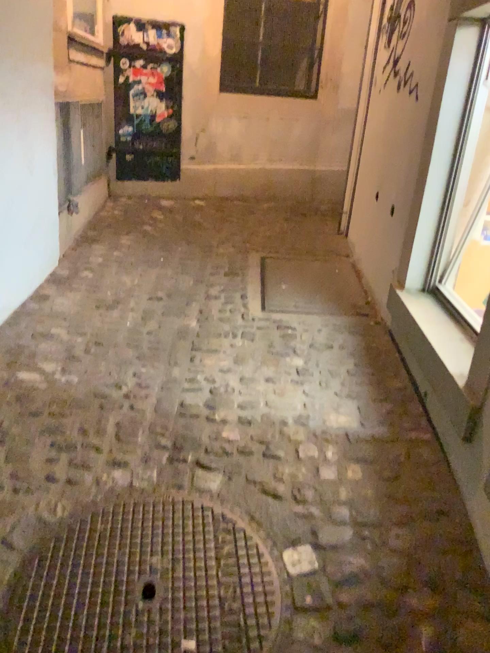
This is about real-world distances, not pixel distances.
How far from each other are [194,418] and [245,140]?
3558 millimetres

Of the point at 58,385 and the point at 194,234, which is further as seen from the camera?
the point at 194,234

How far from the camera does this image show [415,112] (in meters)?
2.61

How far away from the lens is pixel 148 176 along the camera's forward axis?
4766 mm

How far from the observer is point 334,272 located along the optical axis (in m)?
3.59

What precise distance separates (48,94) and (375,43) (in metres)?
2.19

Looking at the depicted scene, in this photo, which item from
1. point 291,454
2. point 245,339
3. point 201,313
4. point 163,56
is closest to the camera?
point 291,454

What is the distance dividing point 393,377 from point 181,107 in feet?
10.9

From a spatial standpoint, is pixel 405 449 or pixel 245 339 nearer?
pixel 405 449

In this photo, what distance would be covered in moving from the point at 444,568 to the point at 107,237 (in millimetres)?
3144

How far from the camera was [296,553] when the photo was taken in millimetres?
1532

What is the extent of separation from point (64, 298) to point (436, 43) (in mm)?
2209

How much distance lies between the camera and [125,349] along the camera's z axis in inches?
98.7

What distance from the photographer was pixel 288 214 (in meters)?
4.99

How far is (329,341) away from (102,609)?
5.47ft

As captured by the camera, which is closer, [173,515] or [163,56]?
[173,515]

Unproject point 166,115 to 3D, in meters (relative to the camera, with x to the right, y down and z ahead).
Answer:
(-0.67, -1.77, 4.65)

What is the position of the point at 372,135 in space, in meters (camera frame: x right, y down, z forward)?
(0.85, -1.22, 3.56)

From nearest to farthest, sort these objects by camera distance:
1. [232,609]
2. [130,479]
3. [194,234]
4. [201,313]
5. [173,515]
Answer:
[232,609] < [173,515] < [130,479] < [201,313] < [194,234]

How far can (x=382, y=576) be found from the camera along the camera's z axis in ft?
4.80

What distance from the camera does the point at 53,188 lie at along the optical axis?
3.00 metres

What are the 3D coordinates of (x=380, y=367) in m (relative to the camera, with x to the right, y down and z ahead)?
(0.63, 0.22, 2.48)

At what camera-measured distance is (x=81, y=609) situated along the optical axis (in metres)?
1.35
